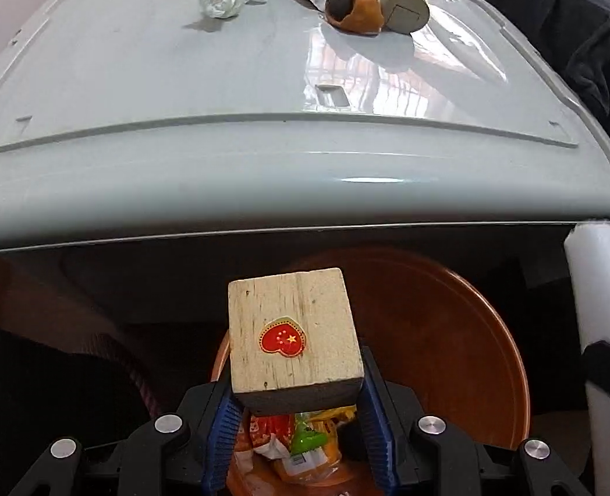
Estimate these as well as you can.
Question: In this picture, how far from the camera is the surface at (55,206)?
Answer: The depth is 15.5 centimeters.

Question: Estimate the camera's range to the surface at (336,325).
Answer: It's roughly 9.8 centimeters from the lens.

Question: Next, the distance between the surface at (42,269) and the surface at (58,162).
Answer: Best guess: 11.7 centimeters.

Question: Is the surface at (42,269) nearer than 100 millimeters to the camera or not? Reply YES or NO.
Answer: NO

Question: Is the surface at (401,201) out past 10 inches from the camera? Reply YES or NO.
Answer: NO

